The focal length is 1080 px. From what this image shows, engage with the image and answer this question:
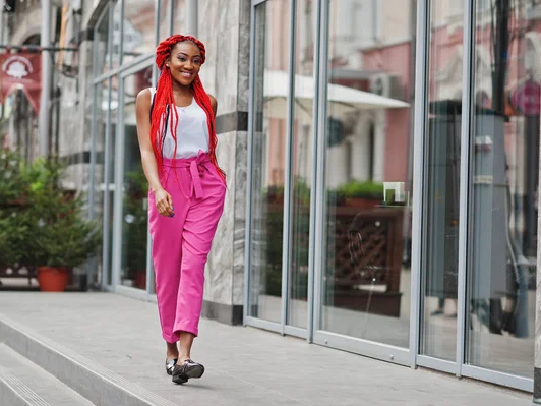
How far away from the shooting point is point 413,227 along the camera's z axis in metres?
6.30

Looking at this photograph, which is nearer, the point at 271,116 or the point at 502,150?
the point at 502,150

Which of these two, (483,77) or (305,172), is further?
(305,172)

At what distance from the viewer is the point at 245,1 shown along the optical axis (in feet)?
28.5

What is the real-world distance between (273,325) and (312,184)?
3.83 ft

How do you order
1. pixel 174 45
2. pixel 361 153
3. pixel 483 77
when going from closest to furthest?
pixel 174 45, pixel 483 77, pixel 361 153

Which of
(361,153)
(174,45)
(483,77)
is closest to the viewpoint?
(174,45)

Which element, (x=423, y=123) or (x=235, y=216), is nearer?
(x=423, y=123)

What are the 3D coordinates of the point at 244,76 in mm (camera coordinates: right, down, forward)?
(-209, -1015, 8681)

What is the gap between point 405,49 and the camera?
23.7 feet

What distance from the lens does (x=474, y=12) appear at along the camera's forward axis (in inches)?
231

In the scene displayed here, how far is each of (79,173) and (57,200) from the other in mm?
1190

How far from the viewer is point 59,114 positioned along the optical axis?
15.8m

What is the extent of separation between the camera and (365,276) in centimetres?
737

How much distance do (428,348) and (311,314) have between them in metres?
1.43

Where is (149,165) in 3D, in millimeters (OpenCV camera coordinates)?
(-582, -182, 5210)

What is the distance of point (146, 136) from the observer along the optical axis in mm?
5276

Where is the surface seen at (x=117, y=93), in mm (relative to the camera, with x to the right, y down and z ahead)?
(-1804, -1295, 12720)

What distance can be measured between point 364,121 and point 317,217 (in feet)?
2.49

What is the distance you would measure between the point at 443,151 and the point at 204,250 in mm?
1678

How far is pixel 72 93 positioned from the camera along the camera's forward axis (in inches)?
579

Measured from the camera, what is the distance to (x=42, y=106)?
52.0 feet

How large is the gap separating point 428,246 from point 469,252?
1.40ft
